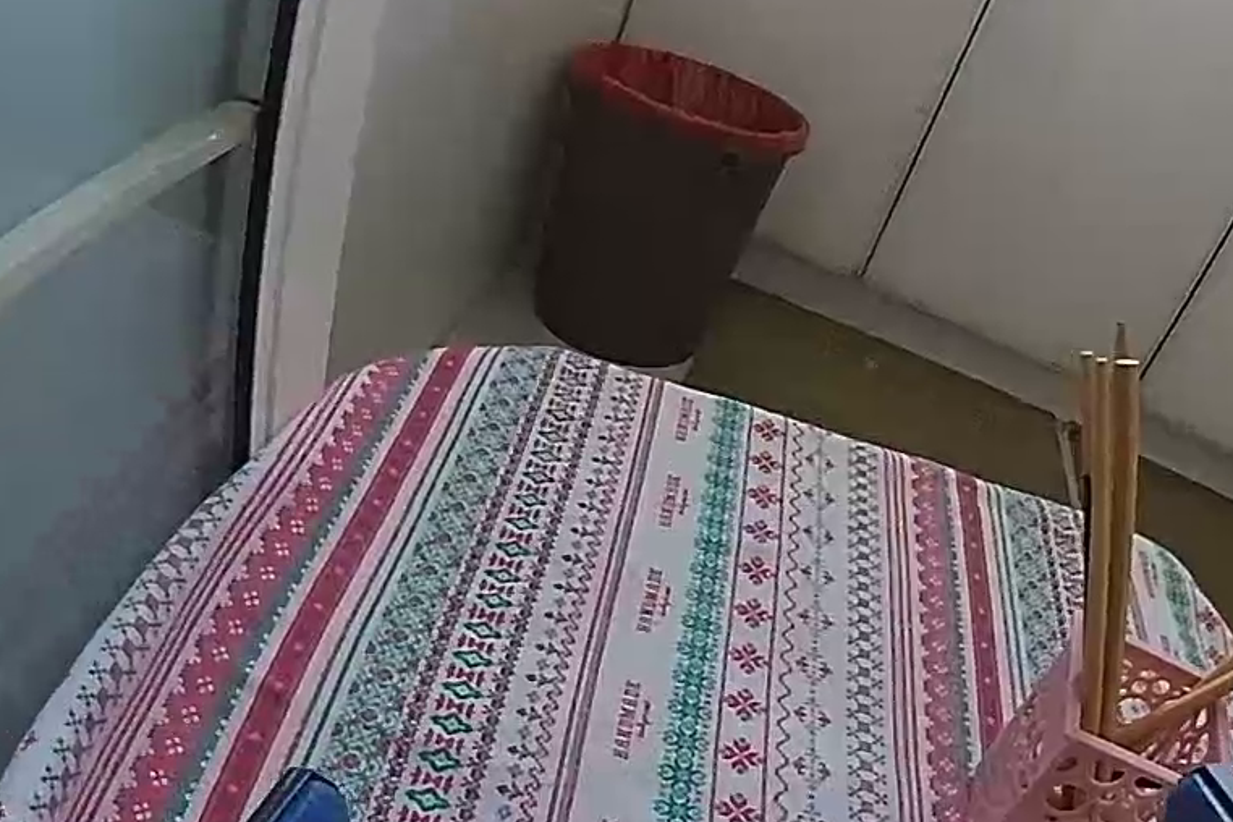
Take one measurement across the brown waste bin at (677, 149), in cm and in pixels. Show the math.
Real size ≈ 20.9 cm
Edges: (562, 164), (739, 253)
Apparent size = √((739 - 562)² + (253 - 164)²) = 198 px
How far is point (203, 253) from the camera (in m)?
0.306
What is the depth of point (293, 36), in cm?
27.9
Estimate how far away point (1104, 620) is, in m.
0.335
